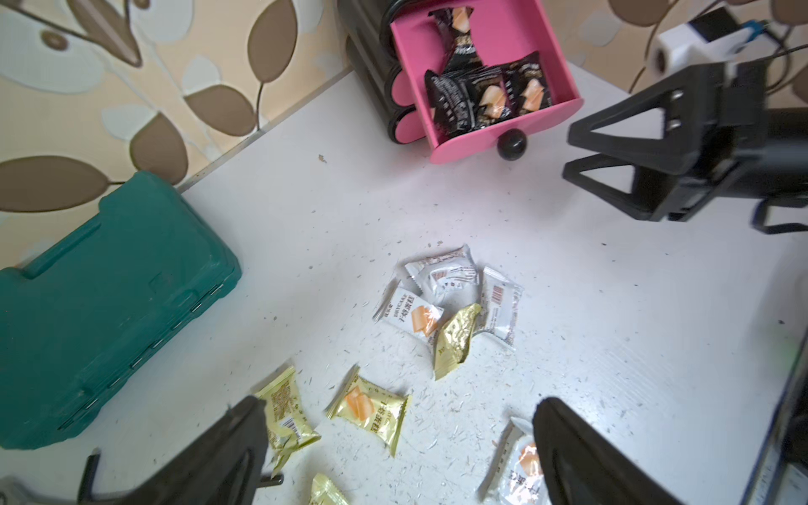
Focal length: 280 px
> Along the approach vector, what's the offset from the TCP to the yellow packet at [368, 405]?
12.6 centimeters
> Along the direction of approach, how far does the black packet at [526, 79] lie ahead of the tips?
29.4 centimeters
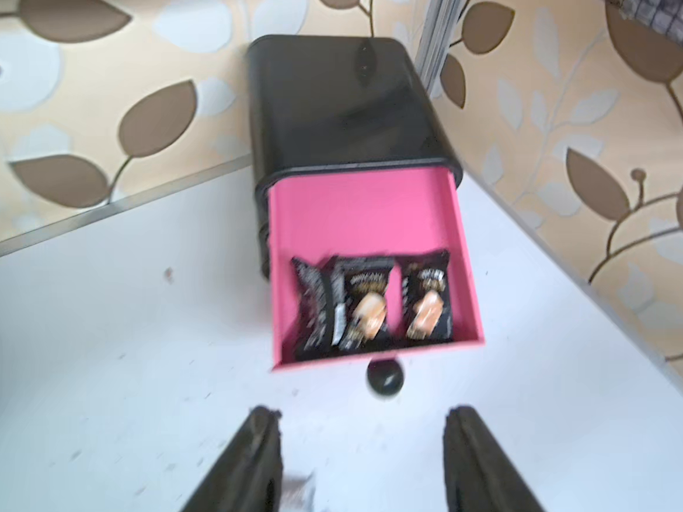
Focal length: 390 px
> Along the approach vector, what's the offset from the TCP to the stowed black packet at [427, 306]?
19.8 centimeters
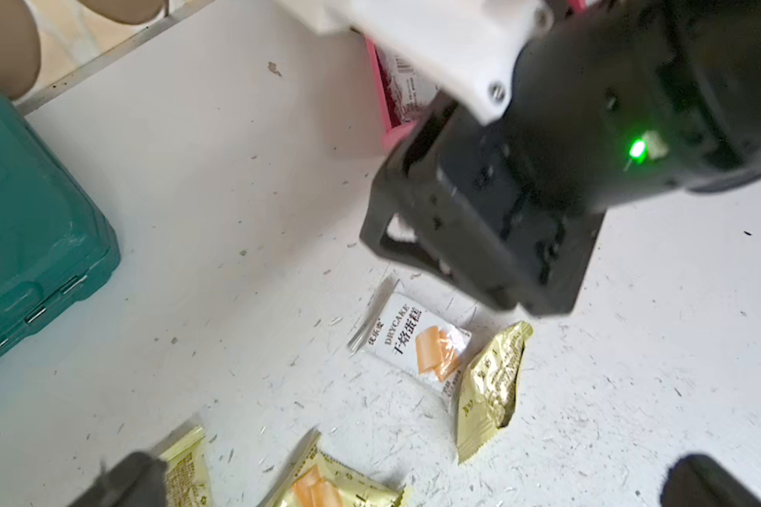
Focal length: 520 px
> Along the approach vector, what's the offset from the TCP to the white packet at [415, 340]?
19.7 centimeters
